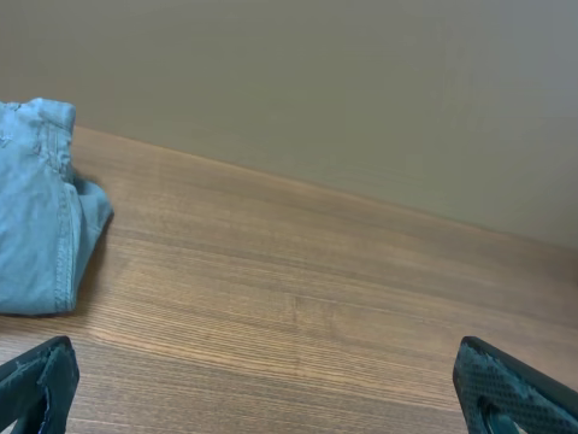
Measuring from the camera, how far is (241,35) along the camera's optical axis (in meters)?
0.515

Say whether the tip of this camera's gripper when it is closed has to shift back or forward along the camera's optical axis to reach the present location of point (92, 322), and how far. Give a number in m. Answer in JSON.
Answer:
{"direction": "forward", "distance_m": 0.193}

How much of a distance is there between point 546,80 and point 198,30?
0.490 metres

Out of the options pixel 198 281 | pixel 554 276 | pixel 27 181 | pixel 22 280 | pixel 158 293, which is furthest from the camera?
pixel 554 276

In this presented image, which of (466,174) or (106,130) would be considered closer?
(106,130)

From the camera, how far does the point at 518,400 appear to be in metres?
0.074

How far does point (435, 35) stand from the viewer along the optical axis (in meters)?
0.529

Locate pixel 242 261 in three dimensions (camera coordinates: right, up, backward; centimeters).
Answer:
(-4.9, -4.6, -41.1)

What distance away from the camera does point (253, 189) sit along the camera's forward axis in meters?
0.560

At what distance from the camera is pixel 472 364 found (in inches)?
3.55

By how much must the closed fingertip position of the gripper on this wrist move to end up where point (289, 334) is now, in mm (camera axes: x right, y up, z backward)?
(6, -69, -247)

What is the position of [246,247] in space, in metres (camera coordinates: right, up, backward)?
(-0.048, -0.034, -0.433)

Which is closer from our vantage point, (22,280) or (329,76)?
(22,280)

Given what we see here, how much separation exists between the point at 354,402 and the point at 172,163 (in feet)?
1.313

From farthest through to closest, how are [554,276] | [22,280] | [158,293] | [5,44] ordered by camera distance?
[554,276], [5,44], [158,293], [22,280]

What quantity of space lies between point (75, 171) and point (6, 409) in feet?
1.486

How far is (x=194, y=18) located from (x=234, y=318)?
39.1 centimetres

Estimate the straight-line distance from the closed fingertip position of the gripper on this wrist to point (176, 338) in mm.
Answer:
230

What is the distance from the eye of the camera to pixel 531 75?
22.16 inches

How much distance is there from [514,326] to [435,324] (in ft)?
0.374

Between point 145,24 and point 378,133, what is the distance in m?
0.360

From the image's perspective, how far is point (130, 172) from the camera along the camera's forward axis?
0.498m

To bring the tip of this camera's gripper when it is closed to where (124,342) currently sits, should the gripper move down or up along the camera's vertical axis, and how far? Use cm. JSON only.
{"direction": "down", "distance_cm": 5.9}

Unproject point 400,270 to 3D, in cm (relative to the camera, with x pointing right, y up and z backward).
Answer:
(13.7, -6.6, -49.0)

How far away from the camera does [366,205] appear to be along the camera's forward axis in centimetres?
62.5

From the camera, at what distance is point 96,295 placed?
0.311 meters

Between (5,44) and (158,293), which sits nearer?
(158,293)
